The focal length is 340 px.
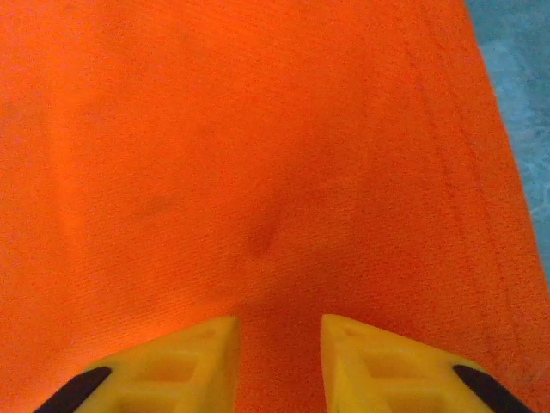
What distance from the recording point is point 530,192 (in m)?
0.082

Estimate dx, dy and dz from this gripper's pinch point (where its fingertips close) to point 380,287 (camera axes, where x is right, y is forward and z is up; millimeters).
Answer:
(28, 1, 12)

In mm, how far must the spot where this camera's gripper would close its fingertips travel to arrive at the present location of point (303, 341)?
11

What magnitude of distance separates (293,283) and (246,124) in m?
0.049

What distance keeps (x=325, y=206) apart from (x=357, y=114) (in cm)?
2.7

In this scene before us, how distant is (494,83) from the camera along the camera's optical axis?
0.083 m

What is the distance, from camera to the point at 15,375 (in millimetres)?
116

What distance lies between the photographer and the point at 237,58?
0.326ft

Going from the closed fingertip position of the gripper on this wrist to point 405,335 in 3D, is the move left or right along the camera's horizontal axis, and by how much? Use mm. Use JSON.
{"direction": "right", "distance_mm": 35}

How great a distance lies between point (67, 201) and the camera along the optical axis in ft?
0.377

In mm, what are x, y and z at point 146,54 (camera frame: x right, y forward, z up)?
(-43, 109, 49)

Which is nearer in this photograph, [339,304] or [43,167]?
[339,304]

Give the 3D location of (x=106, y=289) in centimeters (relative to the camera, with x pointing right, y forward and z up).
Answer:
(-5.6, 10.8, -2.8)

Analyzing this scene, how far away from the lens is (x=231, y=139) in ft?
0.334

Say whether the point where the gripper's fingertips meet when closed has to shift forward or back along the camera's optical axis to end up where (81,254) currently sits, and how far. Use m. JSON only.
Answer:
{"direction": "forward", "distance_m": 0.018}

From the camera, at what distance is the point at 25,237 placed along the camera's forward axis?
0.117 meters

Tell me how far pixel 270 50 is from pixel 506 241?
8.2 centimetres

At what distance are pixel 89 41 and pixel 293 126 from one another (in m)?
0.080

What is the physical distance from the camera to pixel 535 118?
0.081 meters

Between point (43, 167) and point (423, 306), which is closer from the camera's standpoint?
point (423, 306)

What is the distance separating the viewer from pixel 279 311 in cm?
10.0

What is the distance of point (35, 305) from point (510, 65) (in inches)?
6.32

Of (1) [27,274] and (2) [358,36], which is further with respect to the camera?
(1) [27,274]

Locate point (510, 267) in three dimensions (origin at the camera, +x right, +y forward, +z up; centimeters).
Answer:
(5.9, 8.5, -1.6)

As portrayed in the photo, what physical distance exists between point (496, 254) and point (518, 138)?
2.9 cm
